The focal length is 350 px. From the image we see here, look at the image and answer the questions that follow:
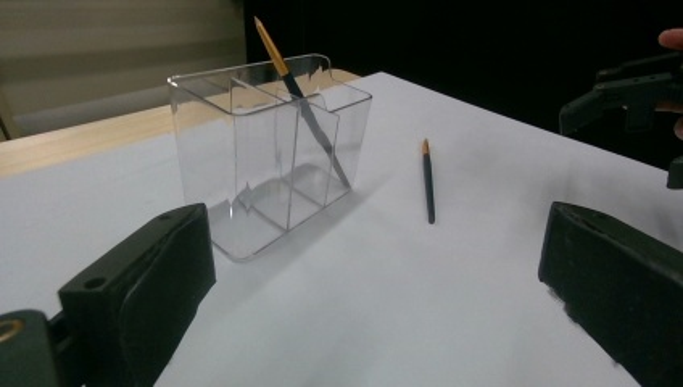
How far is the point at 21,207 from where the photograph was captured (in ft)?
0.75

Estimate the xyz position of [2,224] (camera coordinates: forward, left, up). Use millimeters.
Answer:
(216, 211, -19)

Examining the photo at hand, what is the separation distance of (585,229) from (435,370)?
13.5cm

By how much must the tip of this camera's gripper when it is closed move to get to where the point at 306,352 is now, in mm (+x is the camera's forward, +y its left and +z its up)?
(67, 28, -75)

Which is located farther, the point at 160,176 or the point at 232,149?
the point at 160,176

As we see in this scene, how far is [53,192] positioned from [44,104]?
1.25m

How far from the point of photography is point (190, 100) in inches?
7.03

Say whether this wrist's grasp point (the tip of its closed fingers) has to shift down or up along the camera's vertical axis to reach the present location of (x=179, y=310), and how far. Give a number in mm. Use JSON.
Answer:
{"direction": "down", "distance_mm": 18}

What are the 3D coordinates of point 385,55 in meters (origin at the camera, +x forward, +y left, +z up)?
(1.248, -0.157, 0.494)

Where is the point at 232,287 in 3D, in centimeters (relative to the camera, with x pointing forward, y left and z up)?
(20.5, 6.4, -5.5)

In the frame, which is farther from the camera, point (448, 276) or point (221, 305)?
point (448, 276)

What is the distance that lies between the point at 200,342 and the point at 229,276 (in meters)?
0.04

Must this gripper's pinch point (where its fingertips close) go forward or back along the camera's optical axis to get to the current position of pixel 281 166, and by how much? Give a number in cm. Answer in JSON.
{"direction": "forward", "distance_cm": 9.3}

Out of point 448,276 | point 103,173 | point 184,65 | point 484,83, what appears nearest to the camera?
point 448,276

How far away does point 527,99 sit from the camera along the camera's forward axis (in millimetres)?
1028

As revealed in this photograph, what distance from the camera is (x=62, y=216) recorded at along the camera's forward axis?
0.748 ft

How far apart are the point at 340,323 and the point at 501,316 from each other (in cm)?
10.4

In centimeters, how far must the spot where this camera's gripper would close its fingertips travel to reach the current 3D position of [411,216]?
18.2

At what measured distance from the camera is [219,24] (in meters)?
1.59

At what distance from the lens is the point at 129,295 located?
60 mm

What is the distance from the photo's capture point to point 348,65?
4.463ft

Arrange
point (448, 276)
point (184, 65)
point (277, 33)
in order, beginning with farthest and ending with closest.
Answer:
point (184, 65) > point (277, 33) > point (448, 276)

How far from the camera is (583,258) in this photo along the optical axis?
7.8cm

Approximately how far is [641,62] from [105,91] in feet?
5.09

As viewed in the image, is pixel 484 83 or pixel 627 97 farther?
pixel 484 83

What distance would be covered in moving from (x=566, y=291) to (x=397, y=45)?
1250 millimetres

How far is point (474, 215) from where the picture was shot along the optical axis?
30.4 cm
